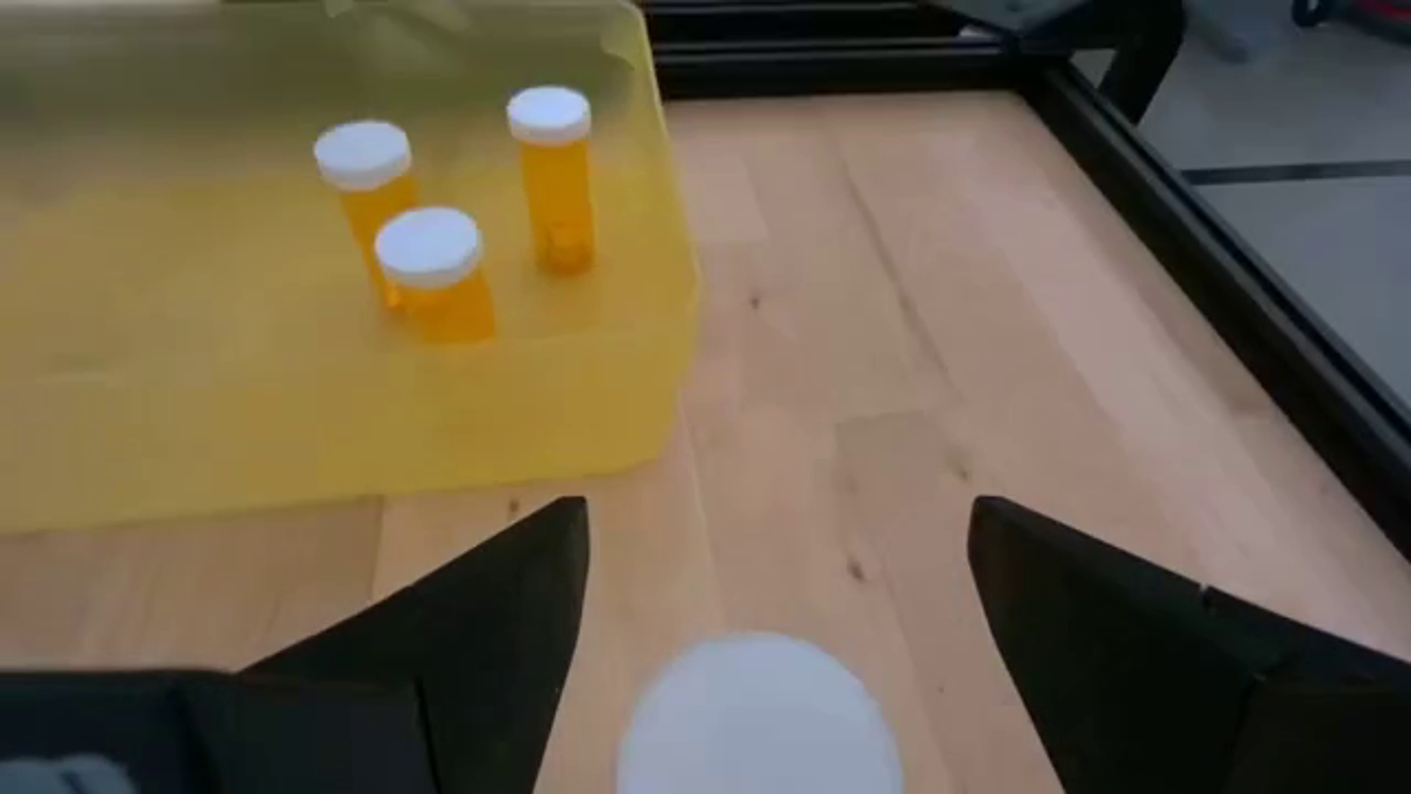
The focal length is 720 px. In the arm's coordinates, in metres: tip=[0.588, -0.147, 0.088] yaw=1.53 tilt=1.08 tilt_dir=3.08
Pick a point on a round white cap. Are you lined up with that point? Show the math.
Round white cap: pixel (757, 720)
Where the gripper would land if it went straight down: (739, 711)
Error right in the image ≈ -0.002 m
Error up in the image ≈ -0.021 m
Image right, in the arm's axes = (cos(yaw), sin(yaw)) = (cos(1.53), sin(1.53)) = (0.041, 0.999)
Image up, in the arm's axes = (-sin(yaw), cos(yaw)) = (-0.999, 0.041)
Move = error right × image right + error up × image up = -0.002 × (0.041, 0.999) + (-0.021) × (-0.999, 0.041) = (0.021, -0.003) m
New position = tip + move = (0.588, -0.147) + (0.021, -0.003) = (0.609, -0.150) m
Distance to move = √(0.021² + (-0.003)²) = 0.021 m
Lined up (within 0.02 m)? 0.021 ≥ 0.02, so no
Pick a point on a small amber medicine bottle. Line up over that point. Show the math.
Small amber medicine bottle: pixel (552, 117)
Where the gripper would land if it went straight down: (739, 711)
Error right in the image ≈ -0.061 m
Error up in the image ≈ 0.159 m
Image right, in the arm's axes = (cos(yaw), sin(yaw)) = (cos(1.53), sin(1.53)) = (0.041, 0.999)
Image up, in the arm's axes = (-sin(yaw), cos(yaw)) = (-0.999, 0.041)
Move = error right × image right + error up × image up = -0.061 × (0.041, 0.999) + 0.159 × (-0.999, 0.041) = (-0.161, -0.054) m
New position = tip + move = (0.588, -0.147) + (-0.161, -0.054) = (0.427, -0.201) m
Distance to move = √((-0.161)² + (-0.054)²) = 0.170 m
Already lined up (within 0.02 m)? 0.170 ≥ 0.02, so no
